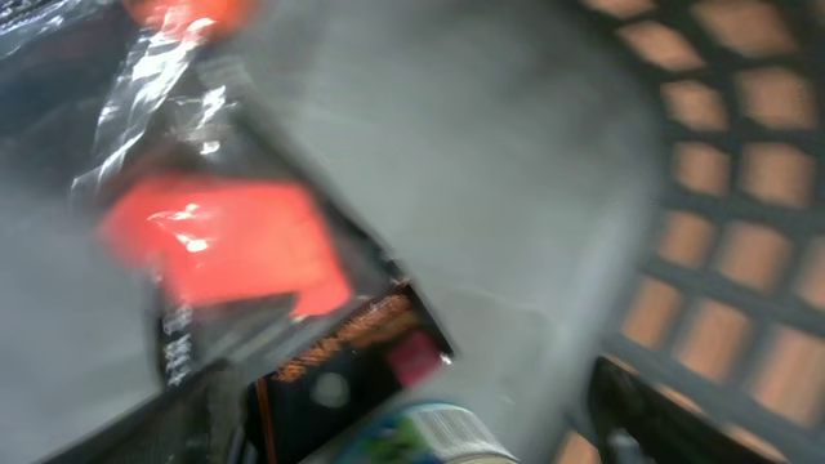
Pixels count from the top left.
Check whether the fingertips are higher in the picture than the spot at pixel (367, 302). No
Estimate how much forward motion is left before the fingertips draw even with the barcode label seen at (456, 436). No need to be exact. 1 inch
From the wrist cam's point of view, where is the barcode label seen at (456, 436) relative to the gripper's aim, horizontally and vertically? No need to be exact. Right 1 inch, down 2 inches
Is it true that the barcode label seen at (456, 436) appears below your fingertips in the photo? Yes
